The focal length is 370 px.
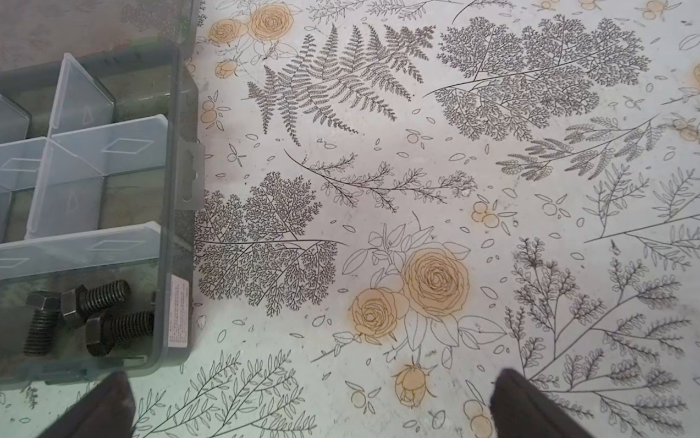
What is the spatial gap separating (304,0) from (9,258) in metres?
0.279

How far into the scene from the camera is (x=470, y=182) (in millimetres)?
253

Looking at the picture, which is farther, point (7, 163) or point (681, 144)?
point (681, 144)

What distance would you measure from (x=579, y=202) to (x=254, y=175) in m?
0.212

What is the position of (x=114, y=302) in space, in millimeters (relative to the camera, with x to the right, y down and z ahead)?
(-145, 47, 220)

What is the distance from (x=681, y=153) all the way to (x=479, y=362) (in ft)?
0.600

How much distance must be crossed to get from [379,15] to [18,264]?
0.308m

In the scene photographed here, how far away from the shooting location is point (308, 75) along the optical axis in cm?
28.4

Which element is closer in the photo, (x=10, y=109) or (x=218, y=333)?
(x=218, y=333)

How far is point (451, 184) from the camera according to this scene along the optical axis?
25.3 centimetres

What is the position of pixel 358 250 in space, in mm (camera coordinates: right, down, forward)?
(4, 17, 241)

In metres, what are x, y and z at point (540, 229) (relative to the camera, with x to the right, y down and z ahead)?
(0.115, 0.005, 0.243)

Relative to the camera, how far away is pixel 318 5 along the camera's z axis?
307mm

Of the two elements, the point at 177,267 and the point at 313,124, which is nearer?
the point at 177,267

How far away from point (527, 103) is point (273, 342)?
0.229 meters

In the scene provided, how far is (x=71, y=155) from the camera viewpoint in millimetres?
222

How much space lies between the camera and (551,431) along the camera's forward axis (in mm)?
81

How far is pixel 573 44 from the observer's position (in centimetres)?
28.6

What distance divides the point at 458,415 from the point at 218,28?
31.7 centimetres

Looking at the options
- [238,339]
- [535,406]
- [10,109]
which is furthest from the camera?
[10,109]

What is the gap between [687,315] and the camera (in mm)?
227

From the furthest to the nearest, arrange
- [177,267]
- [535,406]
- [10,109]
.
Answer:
[10,109] > [177,267] > [535,406]

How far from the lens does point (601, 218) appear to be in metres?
0.244
